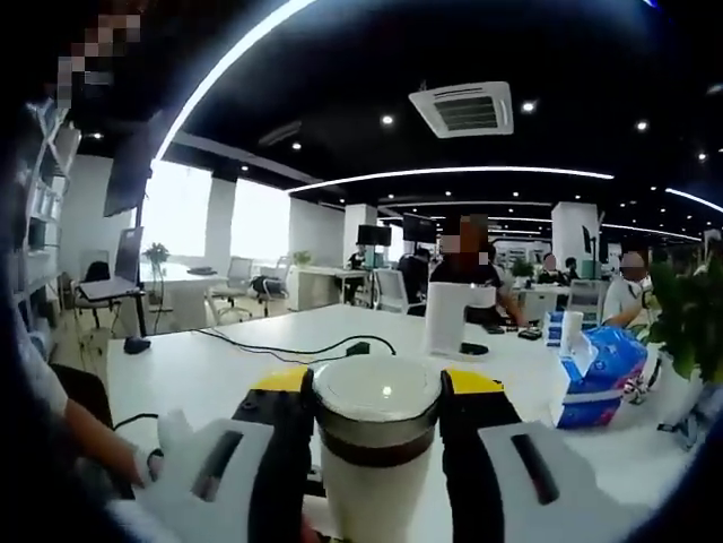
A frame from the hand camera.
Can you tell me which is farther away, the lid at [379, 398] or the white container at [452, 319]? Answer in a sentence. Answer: I'd go with the white container.
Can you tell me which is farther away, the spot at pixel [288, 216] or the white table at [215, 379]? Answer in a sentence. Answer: I'd go with the spot at pixel [288, 216].
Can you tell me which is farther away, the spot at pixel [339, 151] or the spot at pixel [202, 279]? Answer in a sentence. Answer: I'd go with the spot at pixel [339, 151].
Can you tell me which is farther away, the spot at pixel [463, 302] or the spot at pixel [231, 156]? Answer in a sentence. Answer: I'd go with the spot at pixel [231, 156].
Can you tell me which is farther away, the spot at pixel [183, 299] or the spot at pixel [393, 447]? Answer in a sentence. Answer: I'd go with the spot at pixel [183, 299].
